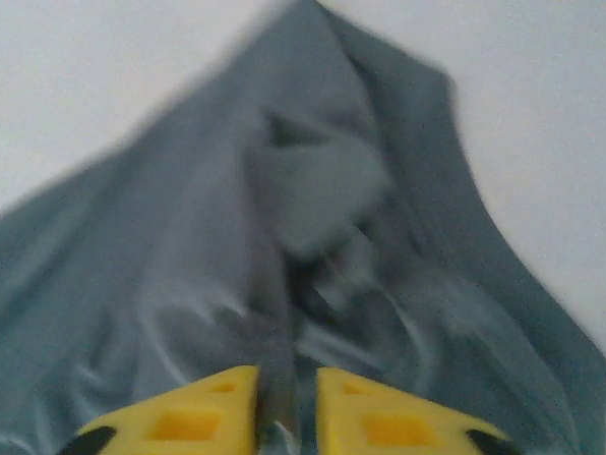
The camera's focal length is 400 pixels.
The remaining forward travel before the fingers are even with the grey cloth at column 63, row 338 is 4in.
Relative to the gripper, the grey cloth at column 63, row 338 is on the left.
